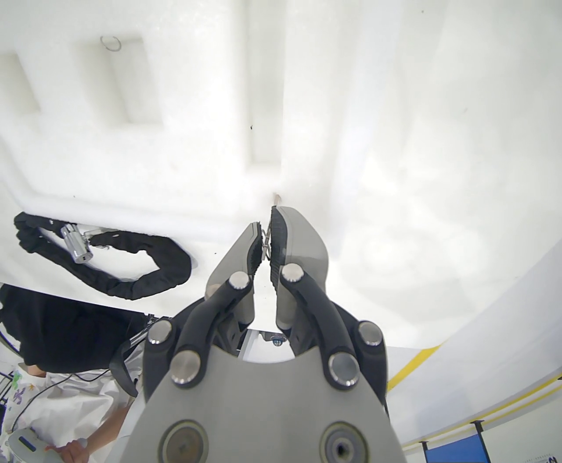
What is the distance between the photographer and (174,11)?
0.100 m

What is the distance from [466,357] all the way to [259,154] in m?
2.318

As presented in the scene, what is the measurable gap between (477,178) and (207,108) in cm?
21.8

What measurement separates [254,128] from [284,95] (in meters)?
0.029

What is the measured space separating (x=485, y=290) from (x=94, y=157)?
445 millimetres

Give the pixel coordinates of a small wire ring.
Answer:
(109, 43)

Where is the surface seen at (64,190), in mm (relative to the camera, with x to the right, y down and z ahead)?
(-195, -31, 183)

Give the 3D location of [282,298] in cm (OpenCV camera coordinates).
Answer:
(0.3, 3.0, 8.3)

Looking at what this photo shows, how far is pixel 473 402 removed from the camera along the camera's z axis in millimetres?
2051

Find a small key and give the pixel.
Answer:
(277, 199)

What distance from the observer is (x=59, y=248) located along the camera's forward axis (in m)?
0.284

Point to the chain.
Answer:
(131, 281)

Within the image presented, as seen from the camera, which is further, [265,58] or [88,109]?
[88,109]

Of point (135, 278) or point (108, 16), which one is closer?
point (108, 16)

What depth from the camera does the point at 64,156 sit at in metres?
0.161

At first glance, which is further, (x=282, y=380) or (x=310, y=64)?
(x=310, y=64)

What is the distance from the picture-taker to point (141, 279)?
0.301 metres

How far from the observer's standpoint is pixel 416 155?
0.527 ft

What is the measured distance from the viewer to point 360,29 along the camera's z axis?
0.347 ft

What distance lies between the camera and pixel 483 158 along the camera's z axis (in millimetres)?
150
